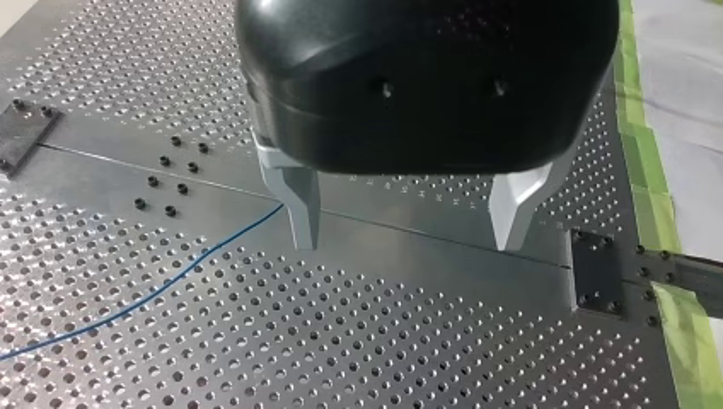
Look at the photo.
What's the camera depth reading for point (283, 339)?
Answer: 45.7 cm
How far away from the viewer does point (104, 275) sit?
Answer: 46.6 cm
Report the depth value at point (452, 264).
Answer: 53.1 cm
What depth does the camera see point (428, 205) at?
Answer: 57.3 cm
